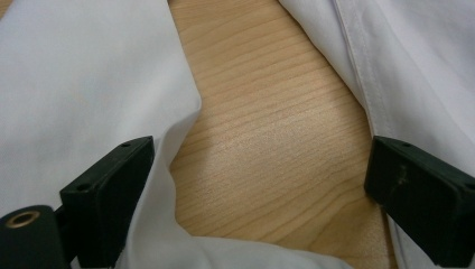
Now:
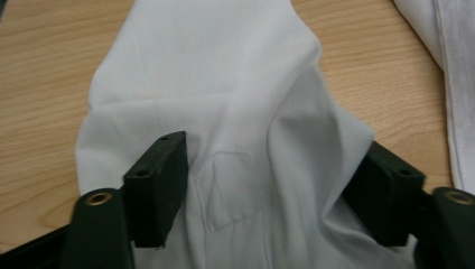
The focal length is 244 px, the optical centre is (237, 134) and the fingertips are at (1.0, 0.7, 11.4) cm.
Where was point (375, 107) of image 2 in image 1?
[301, 174]
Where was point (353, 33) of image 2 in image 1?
[265, 78]
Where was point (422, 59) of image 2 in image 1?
[345, 101]
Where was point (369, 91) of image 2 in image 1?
[291, 154]
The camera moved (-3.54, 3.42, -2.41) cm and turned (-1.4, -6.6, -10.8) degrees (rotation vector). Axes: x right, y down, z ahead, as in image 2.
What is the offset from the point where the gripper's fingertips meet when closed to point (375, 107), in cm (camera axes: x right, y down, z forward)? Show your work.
Match in image 1: (301, 174)
Lens distortion: small
Without the rotation = (301, 174) rotated by (1.4, 6.6, 10.8) degrees = (323, 184)
Shift in y = 184 - 107 = 77 px
Pixels from centre = 184 - 134 = 50 px
Depth = (focal length × move down - pixels from centre × move ahead) / shift = (244 × 3.42 - 50 × (-2.41)) / 77 = (834.48 - (-120.5)) / 77 = 954.98 / 77 = 12.4 cm
Right of the camera = (x - centre x) × depth / focal length = (375 - 237) × 12.4 / 244 = 7.0 cm
Down from the camera = (y - centre y) × depth / focal length = (107 - 134) × 12.4 / 244 = -1.4 cm
From the fingertips = (right, down, depth) - fingertips = (7.0, -1.4, 12.4) - (1.0, 0.7, 11.4) = (6.0, -2.1, 1.0) cm
Between the fingers? no
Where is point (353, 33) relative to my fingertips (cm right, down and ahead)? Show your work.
Match in image 1: (265, 78)
Lens distortion: small
Without the rotation = (265, 78) rotated by (1.4, 6.6, 10.8) degrees = (305, 79)
Shift in x = 305 - 353 = -48 px
Pixels from centre = 305 - 237 = 68 px
Depth = (focal length × move right - pixels from centre × move ahead) / shift = (244 × (-3.54) - 68 × (-2.41)) / (-48) = (-863.76 - (-163.88)) / (-48) = -699.88 / (-48) = 14.6 cm
Right of the camera ≈ 7.0 cm
Down from the camera ≈ -6.2 cm
From the fingertips = (right, down, depth) - fingertips = (7.0, -6.2, 14.6) - (1.0, 0.7, 11.4) = (6.0, -6.9, 3.2) cm
Between the fingers? no
